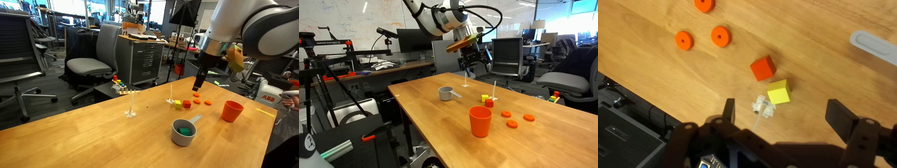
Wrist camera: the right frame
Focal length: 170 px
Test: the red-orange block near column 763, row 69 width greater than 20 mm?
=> Yes.
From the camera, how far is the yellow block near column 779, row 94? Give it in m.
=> 0.299 m.
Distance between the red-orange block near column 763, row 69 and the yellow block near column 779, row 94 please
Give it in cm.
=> 5.2 cm.
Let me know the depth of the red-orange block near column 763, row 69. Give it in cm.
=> 28.9 cm.
